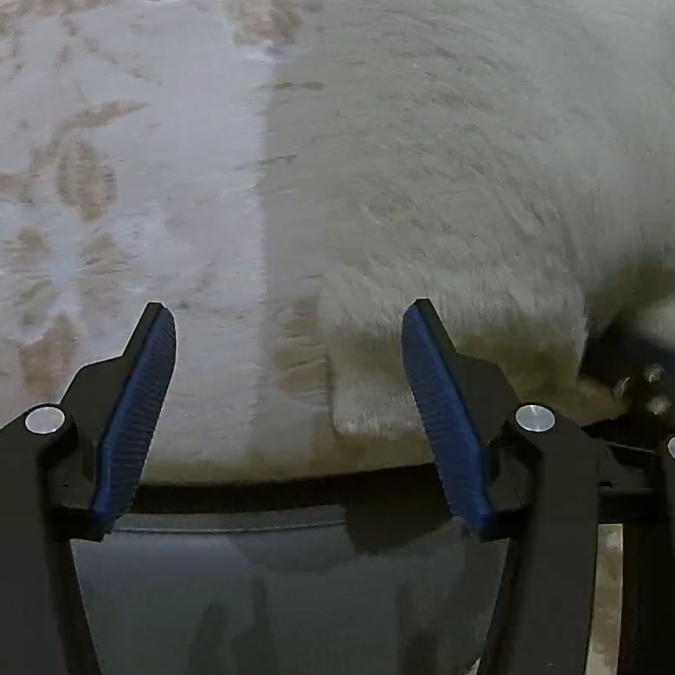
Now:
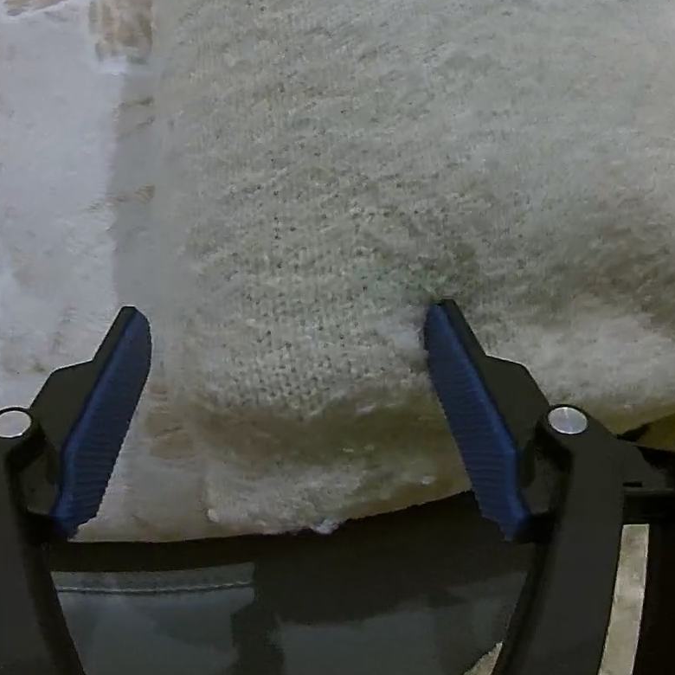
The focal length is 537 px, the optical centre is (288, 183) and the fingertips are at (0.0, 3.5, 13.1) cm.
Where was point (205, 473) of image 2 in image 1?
[335, 400]
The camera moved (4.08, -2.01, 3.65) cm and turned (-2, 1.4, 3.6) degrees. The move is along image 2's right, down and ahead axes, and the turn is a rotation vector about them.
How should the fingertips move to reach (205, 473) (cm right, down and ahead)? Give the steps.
Match in image 1: (335, 400)
Lens distortion: too large to triangulate
Depth ≈ 12.2 cm
Right of the camera ≈ -2.1 cm
Down from the camera ≈ 7.5 cm
Offset = (right, down, depth) − fingertips = (-2.1, 7.5, 12.2) − (0.0, 3.5, 13.1) = (-2.1, 4.0, -0.9) cm
Between the fingers? no
